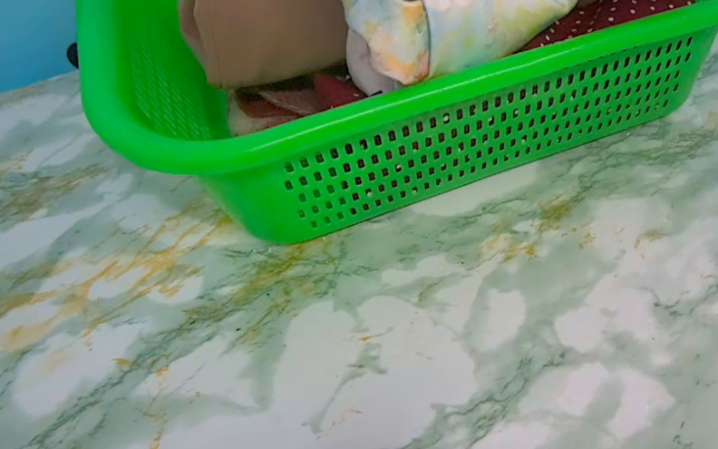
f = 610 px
**Question:** How far off is the spot at (x=701, y=209) from whoever took this picture? Give it in centimetres. Number only.
**Answer:** 33.9

**Question:** From where this photo was taken, how far away is the spot at (x=380, y=323)? Give it in centimetres. Number only.
**Answer:** 33.5

**Question:** Between the spot at (x=713, y=258) and the spot at (x=111, y=171), which is further from where the shot was taken?
**Answer:** spot at (x=111, y=171)

**Question:** how about the spot at (x=652, y=175), is it farther than 60 centimeters from the camera
**Answer:** No

**Question:** How much farther from the viewer is the spot at (x=331, y=243) than the spot at (x=431, y=381)? Give it in centimetres. Number only.
**Answer:** 7.5

